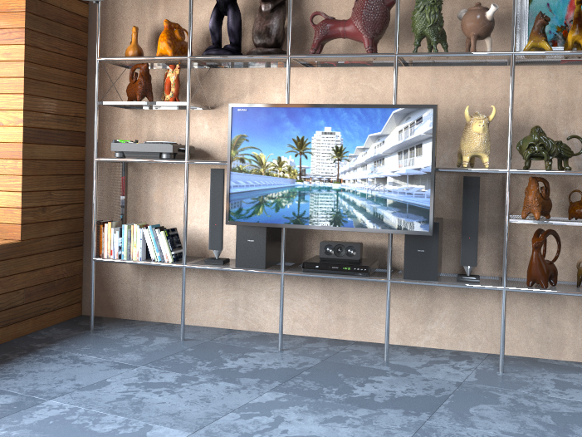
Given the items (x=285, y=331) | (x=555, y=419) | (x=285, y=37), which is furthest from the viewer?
(x=285, y=331)

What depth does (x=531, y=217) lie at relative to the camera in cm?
382

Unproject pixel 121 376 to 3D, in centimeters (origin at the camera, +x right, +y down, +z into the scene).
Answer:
(-77, 72, 339)

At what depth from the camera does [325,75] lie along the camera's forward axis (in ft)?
13.7

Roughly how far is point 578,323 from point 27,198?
303 centimetres

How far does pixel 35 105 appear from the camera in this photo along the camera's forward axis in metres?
4.05

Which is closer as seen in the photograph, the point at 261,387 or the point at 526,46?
the point at 261,387

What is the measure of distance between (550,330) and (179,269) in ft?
7.00

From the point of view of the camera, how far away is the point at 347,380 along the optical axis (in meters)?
3.46

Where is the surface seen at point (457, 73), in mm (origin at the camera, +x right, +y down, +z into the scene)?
(902, -788, 3988)

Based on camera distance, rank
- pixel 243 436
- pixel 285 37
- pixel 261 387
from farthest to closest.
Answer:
pixel 285 37
pixel 261 387
pixel 243 436

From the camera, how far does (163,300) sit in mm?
4519

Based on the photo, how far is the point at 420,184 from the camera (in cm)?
360

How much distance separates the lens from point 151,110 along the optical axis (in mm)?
4462

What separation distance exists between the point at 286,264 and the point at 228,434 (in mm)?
1582

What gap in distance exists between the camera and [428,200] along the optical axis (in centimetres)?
359

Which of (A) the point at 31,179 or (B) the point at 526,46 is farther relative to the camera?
(A) the point at 31,179

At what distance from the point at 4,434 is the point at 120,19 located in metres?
2.71

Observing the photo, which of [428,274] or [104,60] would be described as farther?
[104,60]

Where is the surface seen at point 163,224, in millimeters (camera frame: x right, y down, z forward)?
(-781, 37, 4487)

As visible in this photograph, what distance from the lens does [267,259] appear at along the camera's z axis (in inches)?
157

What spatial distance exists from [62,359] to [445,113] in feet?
7.78

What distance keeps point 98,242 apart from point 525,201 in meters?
2.37
